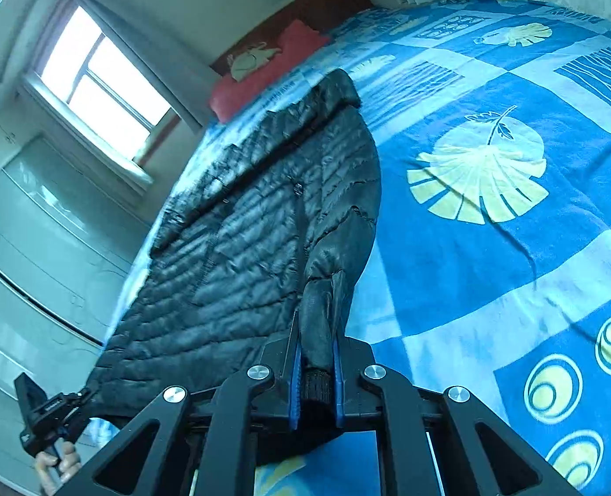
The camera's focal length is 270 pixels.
Prompt: Any idea how far the spot at 352,57 is from the red pillow located at 273,68?
Response: 0.86 metres

Prompt: Please identify which of the red pillow located at 273,68 and the spot at 119,134 is nearest the camera.
Response: the red pillow located at 273,68

Prompt: Guess how far the spot at 352,57 is from the lens.
Response: 0.64 metres

Prompt: Does the spot at 547,275 or the spot at 107,123 sit farther from the camera?
Response: the spot at 107,123

Prompt: how far apart the spot at 173,161 and the spot at 119,134
Response: 0.71 metres

Prompt: How far into the scene is the spot at 487,65, counting from the camera?
Response: 0.24 metres

Prompt: does the spot at 173,161 sit further than 1.6 metres away from the lens
Reply YES or NO.
Response: YES

